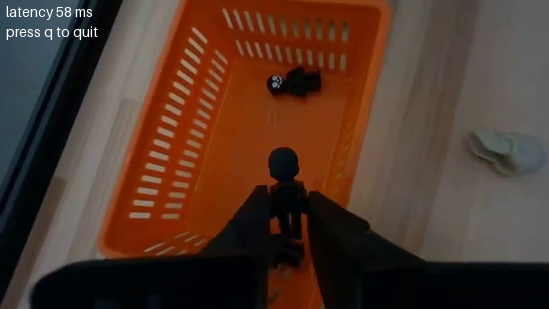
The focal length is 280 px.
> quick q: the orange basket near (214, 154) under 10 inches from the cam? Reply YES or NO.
YES
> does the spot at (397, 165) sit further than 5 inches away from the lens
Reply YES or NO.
YES
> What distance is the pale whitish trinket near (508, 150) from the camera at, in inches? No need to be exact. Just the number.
6
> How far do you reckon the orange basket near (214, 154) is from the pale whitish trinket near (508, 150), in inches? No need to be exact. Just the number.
7
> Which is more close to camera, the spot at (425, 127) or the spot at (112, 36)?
spot at (425, 127)
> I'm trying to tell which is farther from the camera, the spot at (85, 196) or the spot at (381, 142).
spot at (85, 196)
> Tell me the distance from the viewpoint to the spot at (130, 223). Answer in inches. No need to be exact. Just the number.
6
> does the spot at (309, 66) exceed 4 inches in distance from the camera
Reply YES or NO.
YES
